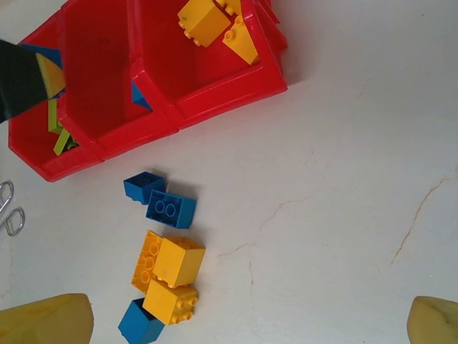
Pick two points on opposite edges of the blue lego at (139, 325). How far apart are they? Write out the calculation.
True span: about 4.3 cm
Opposite edges: (127, 310), (152, 341)
Span in the image = sqrt((152 - 127)^2 + (341 - 310)^2) = 40 px
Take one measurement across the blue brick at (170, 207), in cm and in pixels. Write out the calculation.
True span: about 3.2 cm
Opposite edges: (166, 224), (174, 195)
Span in the image = sqrt((174 - 166)^2 + (224 - 195)^2) = 30 px
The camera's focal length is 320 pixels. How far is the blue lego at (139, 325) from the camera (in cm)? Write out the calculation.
Distance = focal length * true span / span in the image = 320 * 4.3 / 40 = 34.4 cm
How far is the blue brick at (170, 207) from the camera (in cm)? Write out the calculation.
Distance = focal length * true span / span in the image = 320 * 3.2 / 30 = 34.1 cm
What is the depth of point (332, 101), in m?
0.277
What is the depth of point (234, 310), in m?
0.304
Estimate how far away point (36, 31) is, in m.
0.401
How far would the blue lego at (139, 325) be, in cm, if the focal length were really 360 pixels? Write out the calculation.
Distance = focal length * true span / span in the image = 360 * 4.3 / 40 = 38.7 cm
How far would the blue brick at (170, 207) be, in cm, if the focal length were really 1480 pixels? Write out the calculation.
Distance = focal length * true span / span in the image = 1480 * 3.2 / 30 = 157.9 cm
